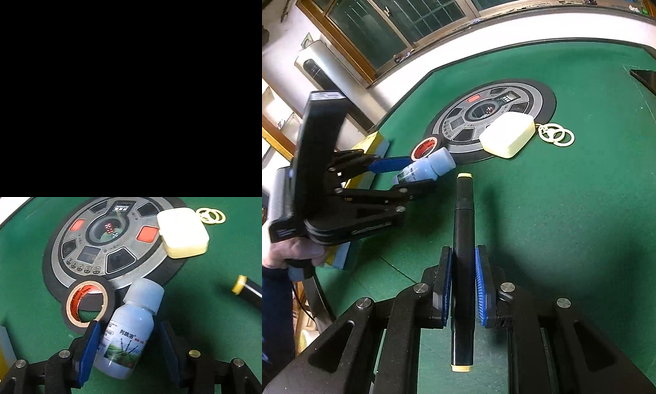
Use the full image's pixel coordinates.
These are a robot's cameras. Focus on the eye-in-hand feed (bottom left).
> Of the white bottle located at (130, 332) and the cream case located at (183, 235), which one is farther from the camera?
The cream case
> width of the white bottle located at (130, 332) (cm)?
Approximately 3.2 cm
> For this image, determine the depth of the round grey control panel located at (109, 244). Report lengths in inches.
Approximately 7.4 in
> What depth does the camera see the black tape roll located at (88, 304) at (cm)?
Approximately 15.4 cm
